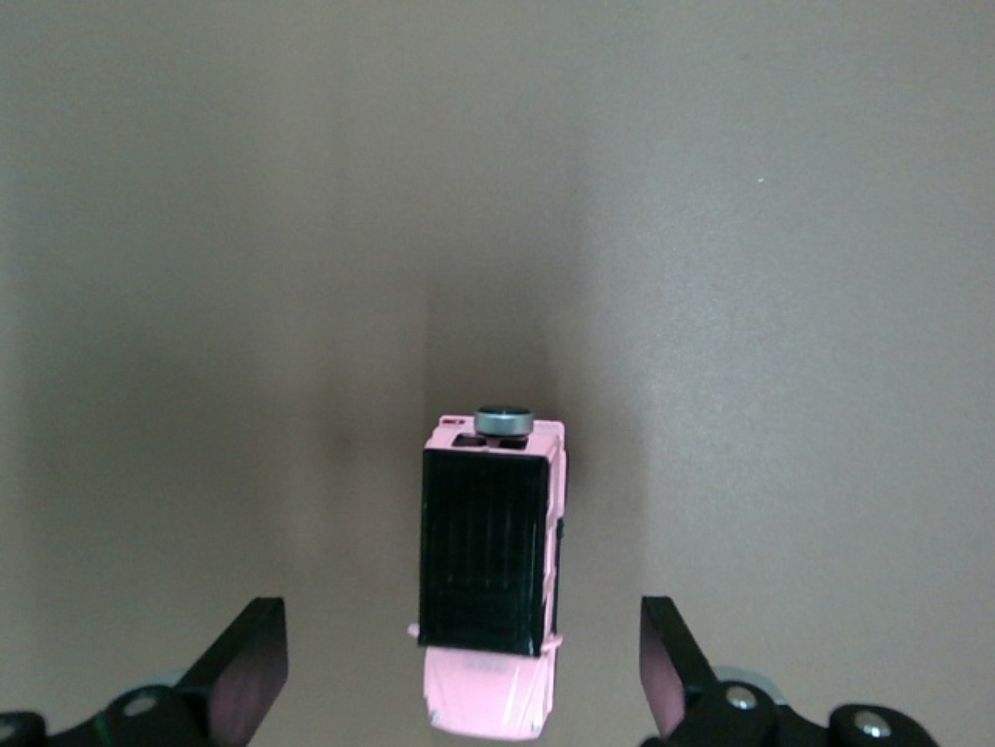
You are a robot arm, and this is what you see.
The jeep located at (488, 573) lies ahead of the gripper tips, along the gripper axis, by 4 centimetres.
